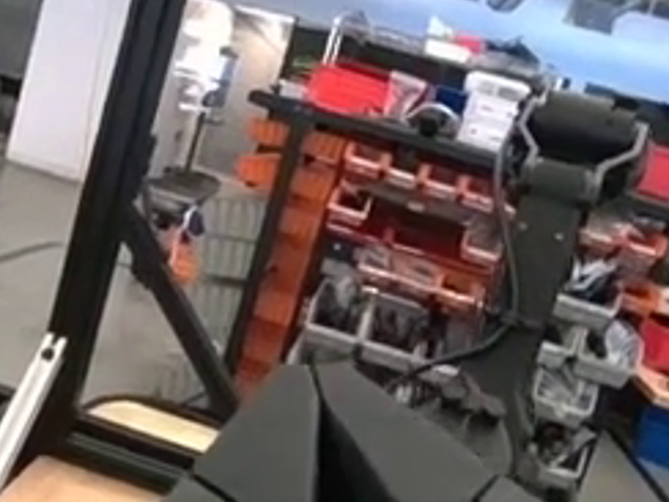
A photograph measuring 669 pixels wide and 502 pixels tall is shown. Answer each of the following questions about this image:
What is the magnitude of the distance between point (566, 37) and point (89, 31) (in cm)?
257.1

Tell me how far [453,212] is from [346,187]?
295 millimetres

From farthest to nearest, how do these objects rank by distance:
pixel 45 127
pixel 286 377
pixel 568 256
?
pixel 45 127, pixel 568 256, pixel 286 377

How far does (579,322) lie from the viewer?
2.223 meters

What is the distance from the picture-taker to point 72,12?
484.0 centimetres

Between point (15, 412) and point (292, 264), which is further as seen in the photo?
point (292, 264)

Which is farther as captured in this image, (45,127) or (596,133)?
(45,127)

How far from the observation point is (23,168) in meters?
4.957

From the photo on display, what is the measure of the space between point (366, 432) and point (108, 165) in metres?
0.649

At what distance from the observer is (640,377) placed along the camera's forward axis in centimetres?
230.3

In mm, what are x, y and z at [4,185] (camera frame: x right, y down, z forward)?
(-1890, -376, 4887)

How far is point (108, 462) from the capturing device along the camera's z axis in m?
0.738

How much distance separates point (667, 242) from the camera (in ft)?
7.384

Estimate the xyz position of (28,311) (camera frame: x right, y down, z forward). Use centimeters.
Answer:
(-128.5, 25.3, 360.3)

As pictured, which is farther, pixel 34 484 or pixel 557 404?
pixel 557 404

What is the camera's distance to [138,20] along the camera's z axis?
26.87 inches

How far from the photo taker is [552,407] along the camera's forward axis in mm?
2260

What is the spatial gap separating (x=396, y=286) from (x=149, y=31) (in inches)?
67.49

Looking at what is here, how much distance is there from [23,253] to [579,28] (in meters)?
3.111

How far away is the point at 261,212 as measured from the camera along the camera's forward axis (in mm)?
2623

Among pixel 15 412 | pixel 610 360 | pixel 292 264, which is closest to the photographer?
pixel 15 412

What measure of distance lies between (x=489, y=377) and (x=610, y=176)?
166 mm

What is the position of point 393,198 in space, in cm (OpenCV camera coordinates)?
(14.2, -13.4, 233.6)
